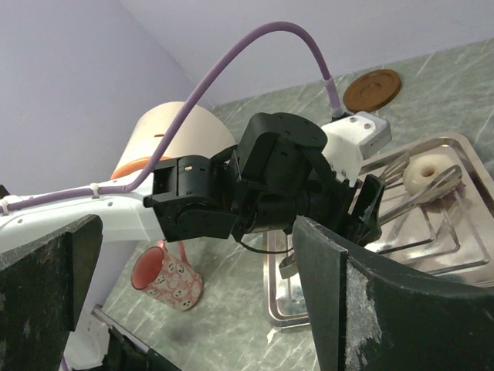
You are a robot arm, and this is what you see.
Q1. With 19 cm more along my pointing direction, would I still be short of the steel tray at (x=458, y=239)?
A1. no

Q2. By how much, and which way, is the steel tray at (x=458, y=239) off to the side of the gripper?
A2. 32.7 cm to the right

